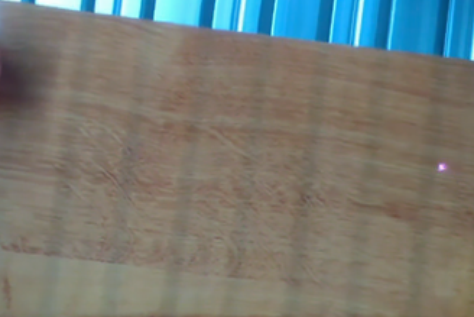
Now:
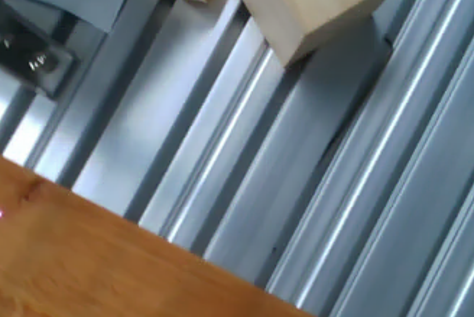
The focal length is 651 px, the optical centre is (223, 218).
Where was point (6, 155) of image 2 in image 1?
out of view
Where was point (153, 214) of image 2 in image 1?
out of view
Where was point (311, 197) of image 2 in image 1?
out of view
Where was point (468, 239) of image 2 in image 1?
out of view
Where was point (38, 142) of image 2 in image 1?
out of view
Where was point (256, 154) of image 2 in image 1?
out of view
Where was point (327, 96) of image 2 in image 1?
out of view
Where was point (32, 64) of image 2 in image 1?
out of view
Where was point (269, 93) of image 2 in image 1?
out of view
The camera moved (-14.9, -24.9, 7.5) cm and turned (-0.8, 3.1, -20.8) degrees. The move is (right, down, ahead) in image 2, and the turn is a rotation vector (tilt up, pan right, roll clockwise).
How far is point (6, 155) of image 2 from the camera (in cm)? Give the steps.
Match in image 1: out of view, so can't triangulate
Depth by eye: about 34.5 cm
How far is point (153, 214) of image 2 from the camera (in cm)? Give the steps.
Match in image 1: out of view, so can't triangulate
Depth by eye: about 35.3 cm
